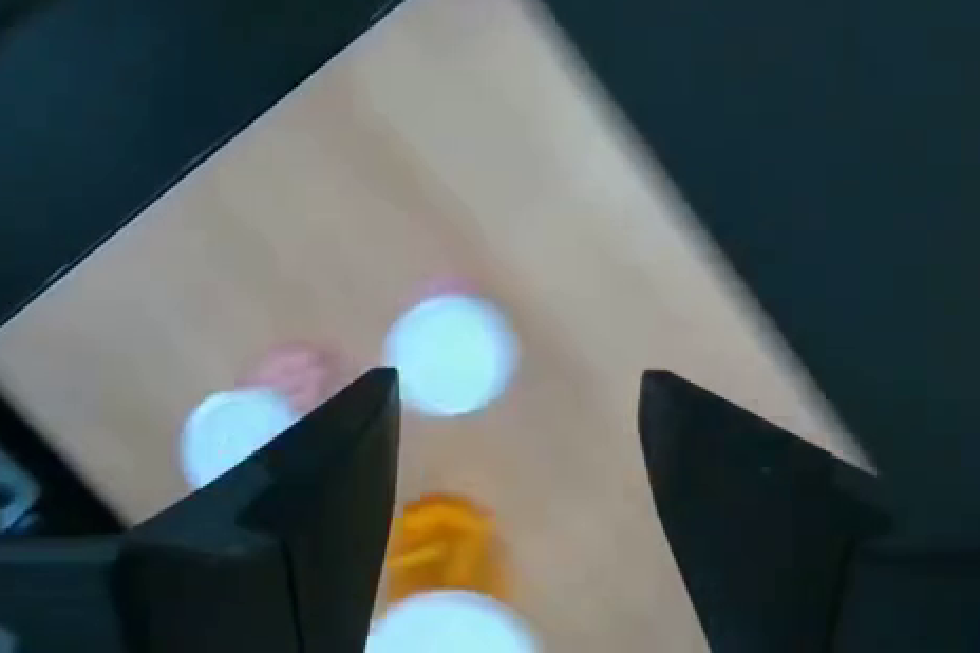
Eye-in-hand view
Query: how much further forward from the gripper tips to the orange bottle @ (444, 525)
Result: Close to 8 cm.
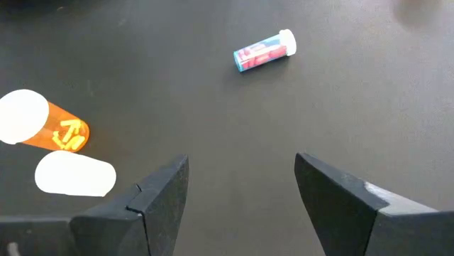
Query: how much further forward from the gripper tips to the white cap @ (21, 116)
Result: Close to 8 cm.
